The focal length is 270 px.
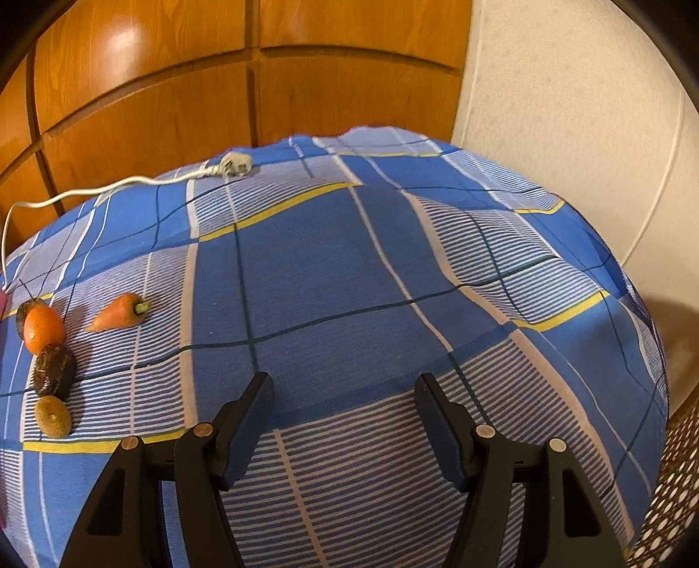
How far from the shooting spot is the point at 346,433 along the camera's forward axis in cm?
10.6

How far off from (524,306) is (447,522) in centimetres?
14.9

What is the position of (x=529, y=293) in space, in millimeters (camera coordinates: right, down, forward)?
(135, -8, 163)

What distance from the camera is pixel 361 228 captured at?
0.188 m

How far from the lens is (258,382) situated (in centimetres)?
10.0

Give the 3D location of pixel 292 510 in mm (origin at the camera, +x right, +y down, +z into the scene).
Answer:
(-20, 80, 81)

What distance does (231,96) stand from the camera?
0.898 ft

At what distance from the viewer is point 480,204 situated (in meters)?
0.260

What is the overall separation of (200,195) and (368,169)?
7.42 inches

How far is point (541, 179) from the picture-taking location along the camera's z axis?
315 millimetres

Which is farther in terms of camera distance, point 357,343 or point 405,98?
point 405,98

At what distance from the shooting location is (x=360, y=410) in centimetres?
11.3

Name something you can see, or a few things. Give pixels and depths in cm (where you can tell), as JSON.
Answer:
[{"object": "kiwi", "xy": [52, 417]}, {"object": "carrot", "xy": [117, 313], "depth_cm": 12.1}]

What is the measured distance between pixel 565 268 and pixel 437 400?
0.170 metres

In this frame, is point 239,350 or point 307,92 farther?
point 307,92

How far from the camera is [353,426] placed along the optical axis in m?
0.108

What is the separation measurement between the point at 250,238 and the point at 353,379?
131 millimetres

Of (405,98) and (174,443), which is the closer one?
(174,443)
